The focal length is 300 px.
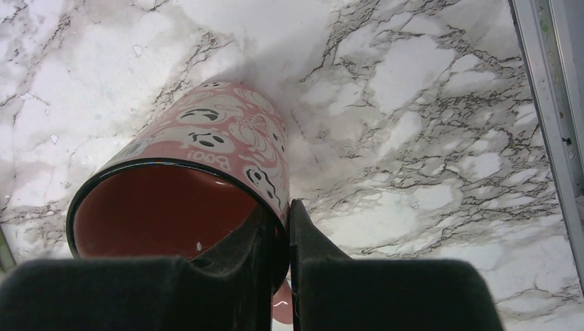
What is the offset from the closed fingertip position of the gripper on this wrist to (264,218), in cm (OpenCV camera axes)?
(-0.6, 0.1, -3.7)

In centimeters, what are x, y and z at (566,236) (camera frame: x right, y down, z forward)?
(23.3, 5.9, 25.2)

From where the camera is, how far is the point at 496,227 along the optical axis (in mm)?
251

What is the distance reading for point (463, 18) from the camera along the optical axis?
187 millimetres

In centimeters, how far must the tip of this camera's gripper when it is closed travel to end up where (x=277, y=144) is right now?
3.4

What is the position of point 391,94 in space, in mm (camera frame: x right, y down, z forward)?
(68, -50, 208)

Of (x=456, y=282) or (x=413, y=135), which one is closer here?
(x=456, y=282)

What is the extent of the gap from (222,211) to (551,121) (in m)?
0.238

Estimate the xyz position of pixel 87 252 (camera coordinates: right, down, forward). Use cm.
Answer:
(-8.8, 3.7, 12.6)

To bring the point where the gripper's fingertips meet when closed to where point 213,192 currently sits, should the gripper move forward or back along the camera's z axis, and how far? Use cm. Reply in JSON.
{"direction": "forward", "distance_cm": 3.7}

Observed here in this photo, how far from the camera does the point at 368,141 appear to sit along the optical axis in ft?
0.732

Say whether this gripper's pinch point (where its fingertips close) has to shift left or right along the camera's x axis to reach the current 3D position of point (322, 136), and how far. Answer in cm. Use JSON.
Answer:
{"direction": "right", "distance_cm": 2.7}

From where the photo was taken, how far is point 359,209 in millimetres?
248

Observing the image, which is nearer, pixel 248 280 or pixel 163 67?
pixel 248 280

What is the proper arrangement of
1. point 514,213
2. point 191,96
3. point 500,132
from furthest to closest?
point 514,213, point 500,132, point 191,96

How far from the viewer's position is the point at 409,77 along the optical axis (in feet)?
0.665

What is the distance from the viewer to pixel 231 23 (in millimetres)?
192

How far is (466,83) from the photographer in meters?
0.203

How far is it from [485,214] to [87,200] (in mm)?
275

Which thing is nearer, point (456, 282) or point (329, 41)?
point (456, 282)

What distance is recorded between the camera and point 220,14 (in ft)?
0.625

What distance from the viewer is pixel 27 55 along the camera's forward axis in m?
0.205

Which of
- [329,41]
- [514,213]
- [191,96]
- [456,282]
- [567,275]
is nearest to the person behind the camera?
[456,282]

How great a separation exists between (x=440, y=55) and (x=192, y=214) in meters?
0.187

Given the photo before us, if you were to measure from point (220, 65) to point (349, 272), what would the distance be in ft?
0.648

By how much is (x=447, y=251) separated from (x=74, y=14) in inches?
13.26

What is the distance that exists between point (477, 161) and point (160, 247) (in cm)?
22.7
